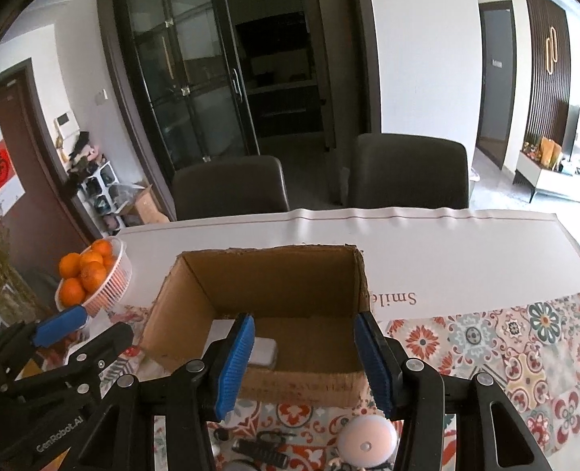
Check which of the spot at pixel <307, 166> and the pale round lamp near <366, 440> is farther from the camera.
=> The spot at pixel <307, 166>
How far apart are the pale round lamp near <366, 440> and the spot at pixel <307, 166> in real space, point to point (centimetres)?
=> Roughly 240.7 cm
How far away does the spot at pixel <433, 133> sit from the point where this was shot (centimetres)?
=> Roughly 113.0 cm
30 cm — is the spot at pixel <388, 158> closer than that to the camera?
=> No
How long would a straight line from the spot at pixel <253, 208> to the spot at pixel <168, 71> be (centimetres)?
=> Roughly 127.7 cm
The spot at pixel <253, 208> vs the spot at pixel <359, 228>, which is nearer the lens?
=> The spot at pixel <359, 228>
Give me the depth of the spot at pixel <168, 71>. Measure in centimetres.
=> Roughly 116.4 cm
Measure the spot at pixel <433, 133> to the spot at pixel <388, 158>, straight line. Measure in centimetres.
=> Roughly 76.5 cm
